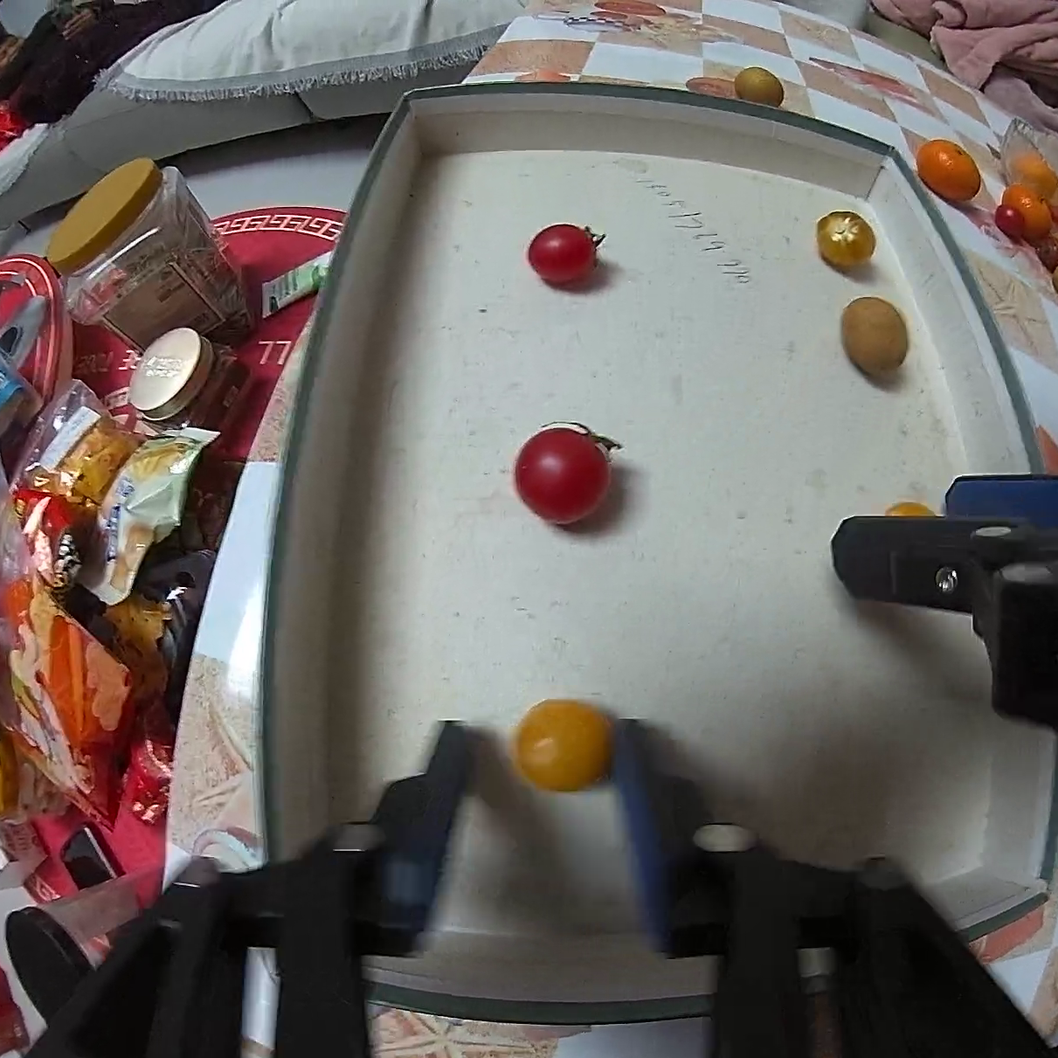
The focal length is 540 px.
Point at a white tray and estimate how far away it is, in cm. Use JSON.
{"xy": [327, 490], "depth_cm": 12.9}
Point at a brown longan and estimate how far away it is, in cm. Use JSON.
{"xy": [874, 335], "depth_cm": 12.7}
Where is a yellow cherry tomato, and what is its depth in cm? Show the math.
Pixel: (564, 745)
Edge pixels: (511, 743), (612, 748)
Apparent size = √((612 − 511)² + (748 − 743)²) = 101 px
Real size ≈ 2.3 cm
Distance from the camera = focal length × real size / apparent size = 540 × 2.3 / 101 = 12.3 cm
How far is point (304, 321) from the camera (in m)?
0.379
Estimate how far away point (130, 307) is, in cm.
27.2
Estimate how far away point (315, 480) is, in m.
0.122
